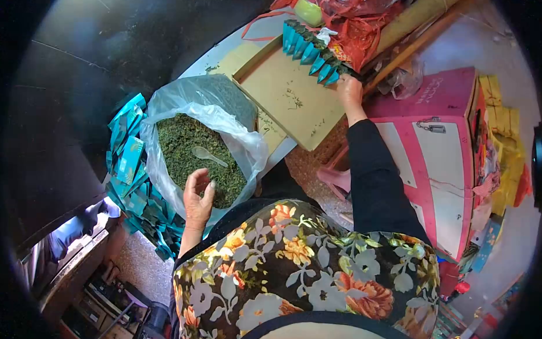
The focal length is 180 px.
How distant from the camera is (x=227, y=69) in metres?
0.501

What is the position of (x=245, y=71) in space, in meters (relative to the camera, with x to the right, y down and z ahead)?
(-0.082, -0.314, 0.506)

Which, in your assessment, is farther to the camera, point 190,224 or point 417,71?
point 417,71

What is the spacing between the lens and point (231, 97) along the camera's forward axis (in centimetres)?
46.5

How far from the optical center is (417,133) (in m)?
1.059

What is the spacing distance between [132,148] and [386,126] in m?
1.037

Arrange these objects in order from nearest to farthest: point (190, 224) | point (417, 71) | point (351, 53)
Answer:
point (190, 224)
point (351, 53)
point (417, 71)

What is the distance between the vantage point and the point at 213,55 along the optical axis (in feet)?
1.630

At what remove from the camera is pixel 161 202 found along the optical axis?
1.503 ft

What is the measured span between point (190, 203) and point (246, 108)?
11.93 inches

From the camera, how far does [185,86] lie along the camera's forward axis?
41.6cm

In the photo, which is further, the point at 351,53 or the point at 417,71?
the point at 417,71

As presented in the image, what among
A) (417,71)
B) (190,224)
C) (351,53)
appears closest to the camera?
(190,224)

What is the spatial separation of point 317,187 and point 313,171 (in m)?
0.133

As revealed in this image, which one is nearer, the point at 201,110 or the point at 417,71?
the point at 201,110

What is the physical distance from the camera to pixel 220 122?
1.166ft

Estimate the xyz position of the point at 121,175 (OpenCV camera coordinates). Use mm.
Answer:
(-435, 20, 383)

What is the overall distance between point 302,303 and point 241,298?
2.53 inches

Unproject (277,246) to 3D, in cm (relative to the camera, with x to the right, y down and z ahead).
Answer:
(0.7, 8.5, 18.3)

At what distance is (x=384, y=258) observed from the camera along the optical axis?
5.23 inches

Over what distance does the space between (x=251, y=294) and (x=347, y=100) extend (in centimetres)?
45.2

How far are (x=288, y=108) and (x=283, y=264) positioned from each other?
1.651ft

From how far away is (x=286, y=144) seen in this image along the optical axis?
1.922 ft
